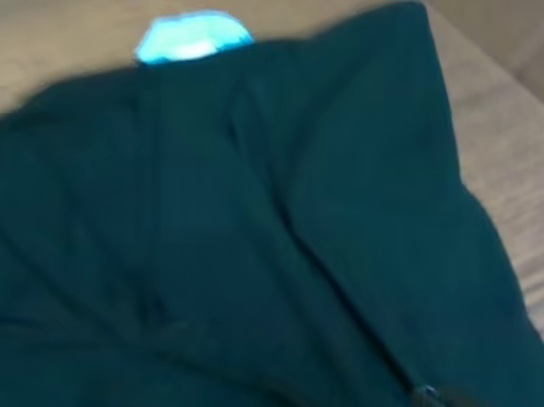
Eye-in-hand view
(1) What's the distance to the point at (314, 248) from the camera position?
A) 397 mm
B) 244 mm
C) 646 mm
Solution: B
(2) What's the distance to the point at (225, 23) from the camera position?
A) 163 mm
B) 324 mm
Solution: B
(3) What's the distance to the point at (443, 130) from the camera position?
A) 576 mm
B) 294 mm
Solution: B
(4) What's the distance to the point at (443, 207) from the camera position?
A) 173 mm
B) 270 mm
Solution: B
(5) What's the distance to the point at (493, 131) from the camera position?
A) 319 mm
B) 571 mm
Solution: A
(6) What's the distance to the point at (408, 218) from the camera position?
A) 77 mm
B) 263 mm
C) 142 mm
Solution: B
